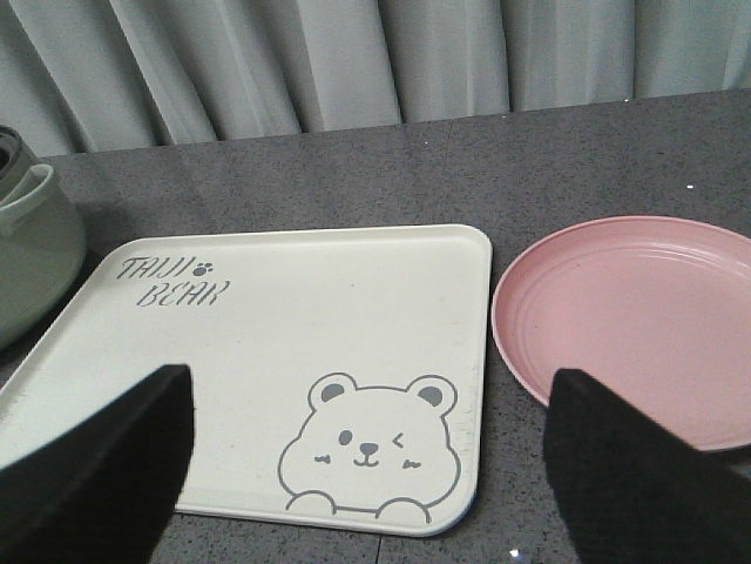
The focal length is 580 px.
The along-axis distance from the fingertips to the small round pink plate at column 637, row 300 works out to 0.274 meters.
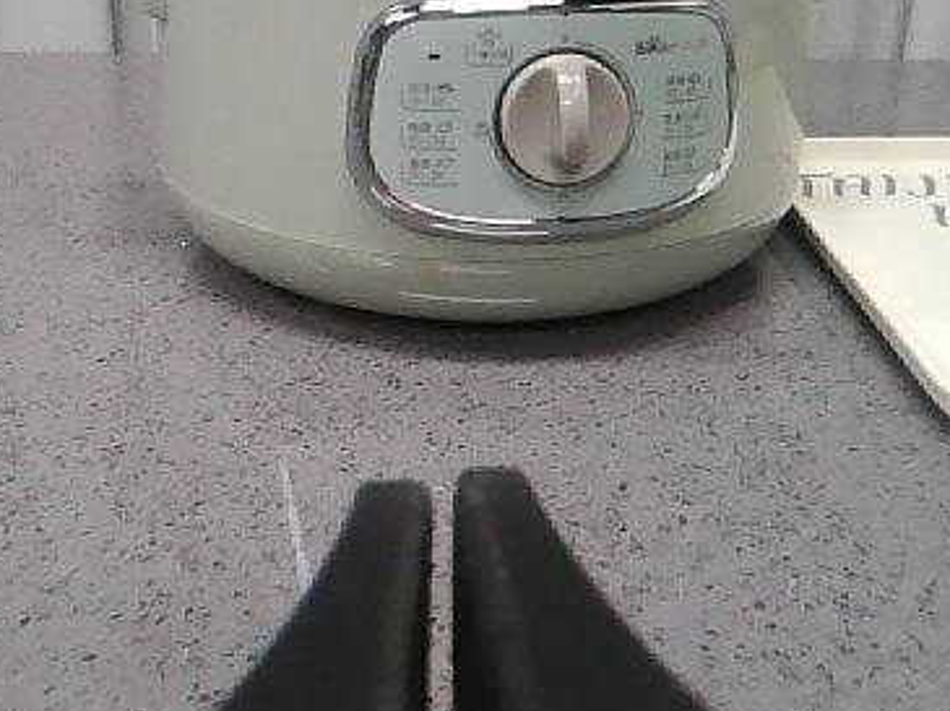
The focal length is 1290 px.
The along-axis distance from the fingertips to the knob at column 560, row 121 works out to 0.258 meters.
